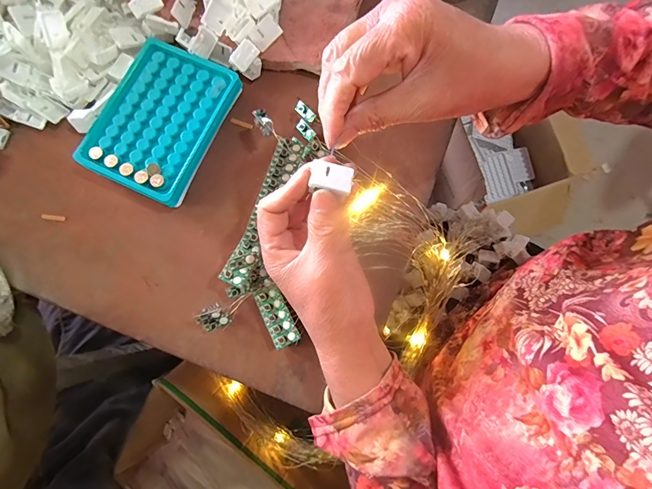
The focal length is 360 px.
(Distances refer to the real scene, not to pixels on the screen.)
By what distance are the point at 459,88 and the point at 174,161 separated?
0.771 feet

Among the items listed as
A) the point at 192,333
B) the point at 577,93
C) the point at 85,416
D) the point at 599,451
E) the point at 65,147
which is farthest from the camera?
the point at 85,416

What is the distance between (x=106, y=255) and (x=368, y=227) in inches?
9.17

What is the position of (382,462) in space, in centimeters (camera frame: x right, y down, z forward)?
(3.8, 14.7, 24.4)

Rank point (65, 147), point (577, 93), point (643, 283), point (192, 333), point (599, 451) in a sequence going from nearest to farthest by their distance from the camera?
point (599, 451)
point (643, 283)
point (577, 93)
point (192, 333)
point (65, 147)

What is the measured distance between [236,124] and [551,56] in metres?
0.252

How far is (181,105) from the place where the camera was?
0.324 metres

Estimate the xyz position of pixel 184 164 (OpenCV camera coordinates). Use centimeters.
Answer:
(-12.3, -6.9, 31.5)

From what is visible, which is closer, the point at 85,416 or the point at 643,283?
the point at 643,283

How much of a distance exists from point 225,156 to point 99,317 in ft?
0.586

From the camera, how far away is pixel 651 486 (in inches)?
5.85

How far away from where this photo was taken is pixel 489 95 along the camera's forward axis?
201mm

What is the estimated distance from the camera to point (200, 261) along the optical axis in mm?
321

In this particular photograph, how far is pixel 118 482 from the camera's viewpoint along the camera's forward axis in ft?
2.069

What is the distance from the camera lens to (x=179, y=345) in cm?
30.6

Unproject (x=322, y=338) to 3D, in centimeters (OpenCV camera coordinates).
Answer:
(-0.3, 6.5, 25.0)

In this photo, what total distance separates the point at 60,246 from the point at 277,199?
226 mm

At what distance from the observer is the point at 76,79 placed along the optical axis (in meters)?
0.329

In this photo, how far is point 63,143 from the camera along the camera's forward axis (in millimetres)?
341

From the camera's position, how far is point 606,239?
28.8 cm

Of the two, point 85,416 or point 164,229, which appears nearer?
point 164,229

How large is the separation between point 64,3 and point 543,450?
511 millimetres

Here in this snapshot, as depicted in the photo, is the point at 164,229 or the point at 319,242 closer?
the point at 319,242
